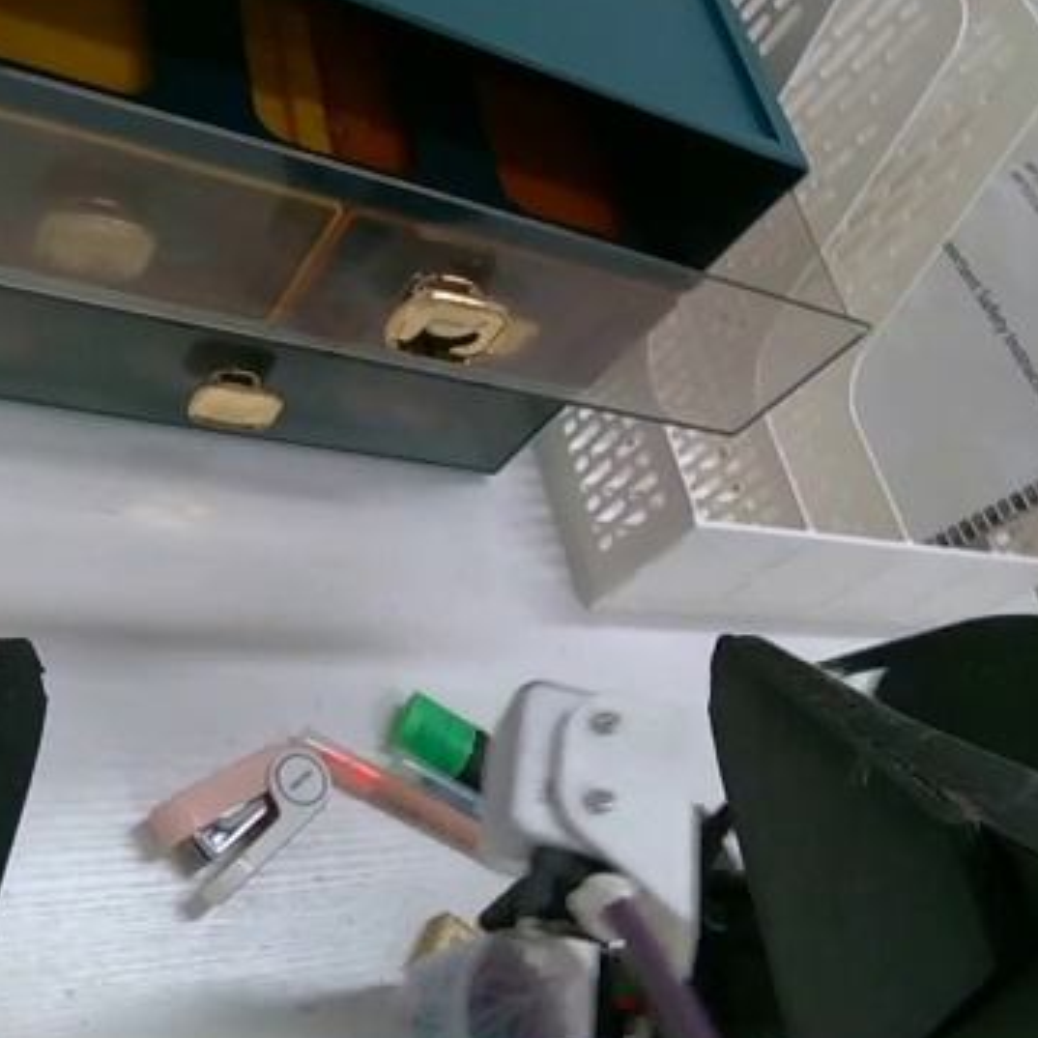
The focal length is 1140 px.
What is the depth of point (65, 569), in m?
0.461
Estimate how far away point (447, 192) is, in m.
0.449
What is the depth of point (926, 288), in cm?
67.5
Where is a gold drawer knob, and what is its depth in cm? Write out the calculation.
Position in the image: (233, 404)
Edges: (196, 393), (282, 406)
Span in pixels = sqrt((282 - 196)^2 + (406 - 393)^2) = 87 px
Physical span: about 3.8 cm
Depth = focal length * physical span / span in pixels = 1140 * 3.8 / 87 = 49.8 cm
